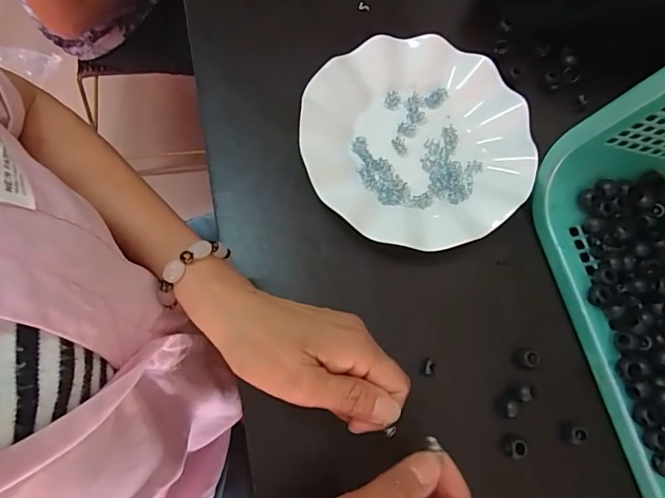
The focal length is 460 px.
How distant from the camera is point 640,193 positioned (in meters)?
0.359

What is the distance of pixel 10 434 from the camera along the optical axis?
6.61 inches

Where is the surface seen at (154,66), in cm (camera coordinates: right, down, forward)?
(-32.0, -32.8, 82.1)

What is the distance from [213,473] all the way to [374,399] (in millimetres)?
215

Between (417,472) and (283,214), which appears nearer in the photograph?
(417,472)

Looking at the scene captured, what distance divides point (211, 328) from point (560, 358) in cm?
26.1

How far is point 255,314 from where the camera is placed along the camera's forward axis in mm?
263

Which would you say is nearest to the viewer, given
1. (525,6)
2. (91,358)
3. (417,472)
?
(91,358)

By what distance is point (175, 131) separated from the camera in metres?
1.027

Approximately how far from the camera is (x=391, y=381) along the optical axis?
0.874 feet

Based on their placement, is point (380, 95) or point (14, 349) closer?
point (14, 349)

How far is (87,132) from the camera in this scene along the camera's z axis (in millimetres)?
323

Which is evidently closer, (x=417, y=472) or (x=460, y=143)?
(x=417, y=472)

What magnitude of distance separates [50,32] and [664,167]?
2.898 ft

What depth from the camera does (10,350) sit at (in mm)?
178

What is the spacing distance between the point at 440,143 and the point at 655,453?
0.894 ft

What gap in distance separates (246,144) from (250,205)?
0.051 meters

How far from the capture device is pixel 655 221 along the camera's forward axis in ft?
1.154

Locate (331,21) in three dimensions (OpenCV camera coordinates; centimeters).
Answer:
(-0.1, -21.1, 42.4)

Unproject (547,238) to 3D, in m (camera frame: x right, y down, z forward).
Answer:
(0.170, -0.008, 0.361)

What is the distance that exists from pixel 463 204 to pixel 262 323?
19.5 centimetres

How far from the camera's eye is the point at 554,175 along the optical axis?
0.352 metres

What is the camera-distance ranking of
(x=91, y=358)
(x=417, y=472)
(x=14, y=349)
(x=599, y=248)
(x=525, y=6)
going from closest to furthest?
(x=14, y=349), (x=91, y=358), (x=417, y=472), (x=599, y=248), (x=525, y=6)
